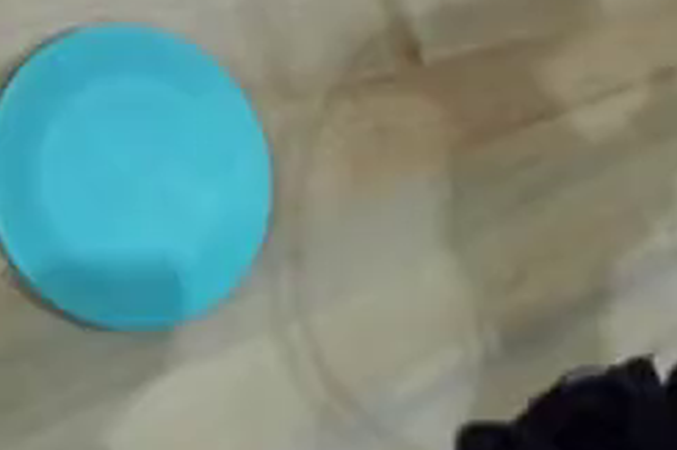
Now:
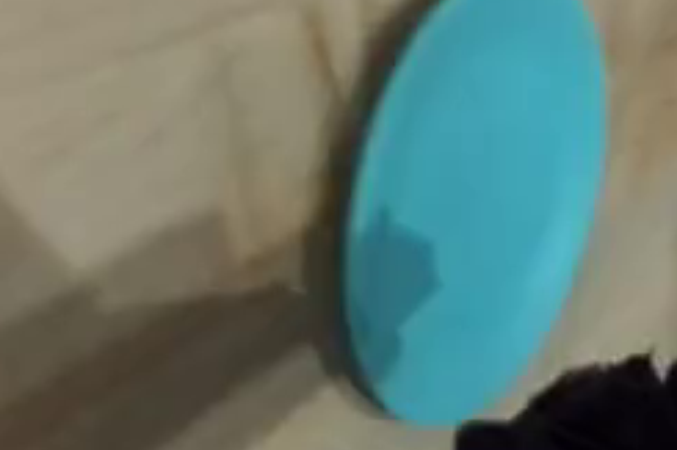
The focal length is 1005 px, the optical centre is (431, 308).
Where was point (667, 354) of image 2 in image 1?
[474, 344]
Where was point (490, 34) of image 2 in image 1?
[103, 71]
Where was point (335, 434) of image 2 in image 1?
[19, 326]
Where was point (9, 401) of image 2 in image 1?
out of view
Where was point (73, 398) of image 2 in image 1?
out of view
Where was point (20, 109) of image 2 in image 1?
out of view
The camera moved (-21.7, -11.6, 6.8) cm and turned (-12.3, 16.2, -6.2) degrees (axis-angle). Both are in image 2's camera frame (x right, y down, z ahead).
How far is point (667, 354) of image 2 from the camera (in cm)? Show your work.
In image 1: (474, 344)
Lens distortion: small
Corrected for the turn = (474, 344) rotated by (12.3, -16.2, 6.2) degrees = (191, 112)
Shift in x = 191 - 667 = -476 px
Pixels from centre = 191 - 431 = -240 px
Depth = (focal length * move right - pixels from centre * move ahead) / shift = (1005 * (-21.7) - (-240) * 6.8) / (-476) = (-21808.5 - (-1632)) / (-476) = -20176.5 / (-476) = 42.4 cm
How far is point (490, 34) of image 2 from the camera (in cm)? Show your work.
In image 1: (103, 71)
Lens distortion: small
Corrected for the turn = (103, 71) rotated by (12.3, -16.2, 6.2) degrees = (-255, -295)
Shift in x = -255 - 490 = -745 px
Pixels from centre = -255 - 431 = -686 px
Depth = (focal length * move right - pixels from centre * move ahead) / shift = (1005 * (-21.7) - (-686) * 6.8) / (-745) = (-21808.5 - (-4664.8)) / (-745) = -17143.7 / (-745) = 23.0 cm
